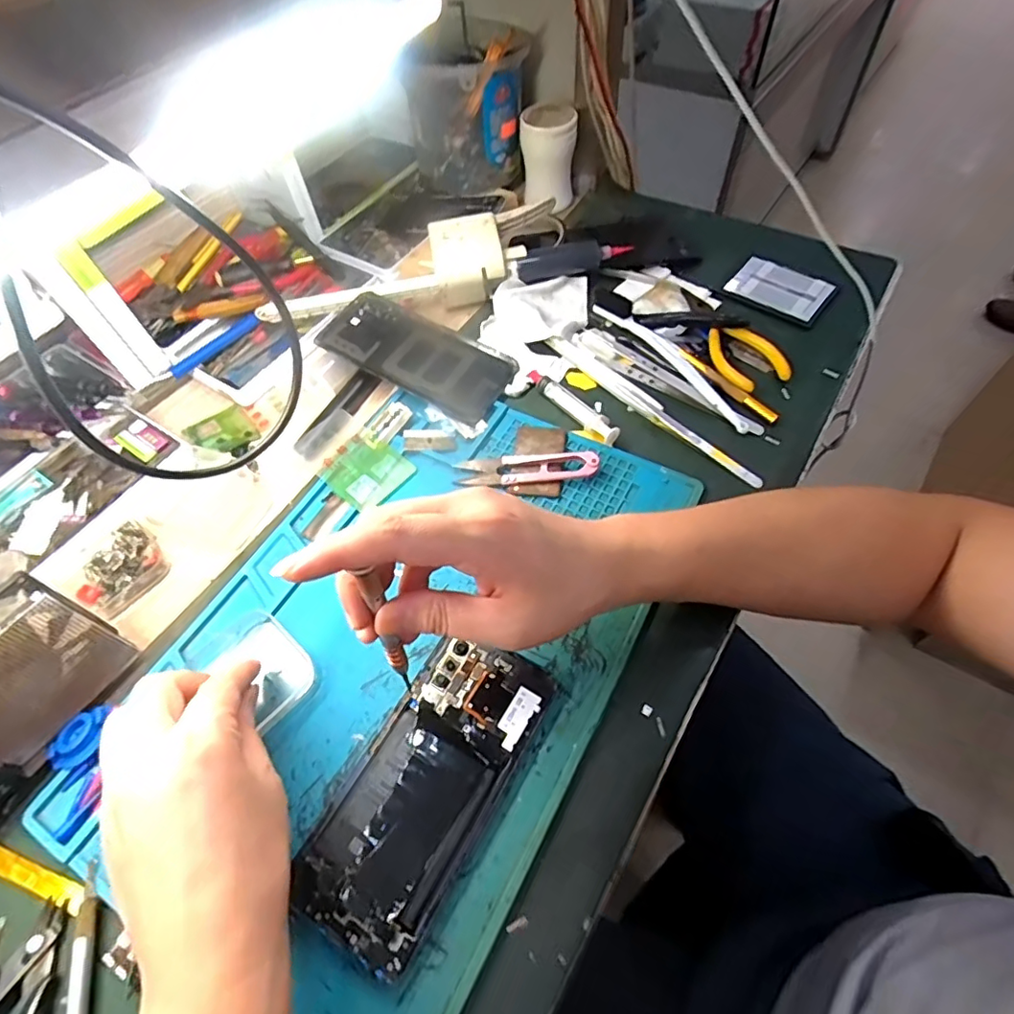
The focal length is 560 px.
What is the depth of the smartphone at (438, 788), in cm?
30.1
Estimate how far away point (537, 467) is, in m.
0.398
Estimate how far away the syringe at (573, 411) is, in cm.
43.8
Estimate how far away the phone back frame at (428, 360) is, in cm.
46.7
